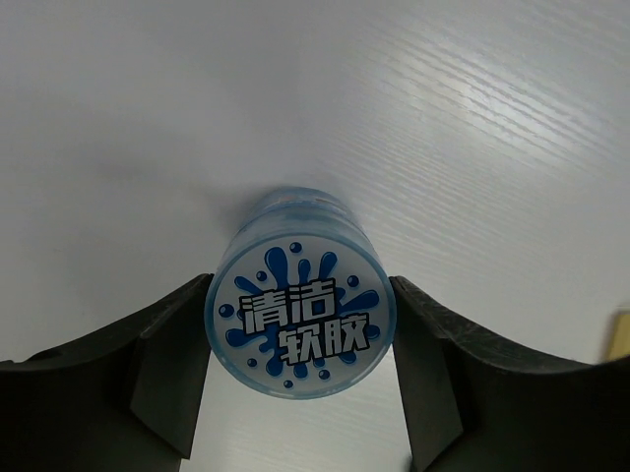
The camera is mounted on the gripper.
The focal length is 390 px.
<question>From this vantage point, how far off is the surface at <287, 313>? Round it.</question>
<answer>5 in.</answer>
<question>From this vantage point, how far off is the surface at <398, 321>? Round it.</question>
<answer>5 in.</answer>
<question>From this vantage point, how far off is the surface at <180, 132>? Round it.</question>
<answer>7 in.</answer>
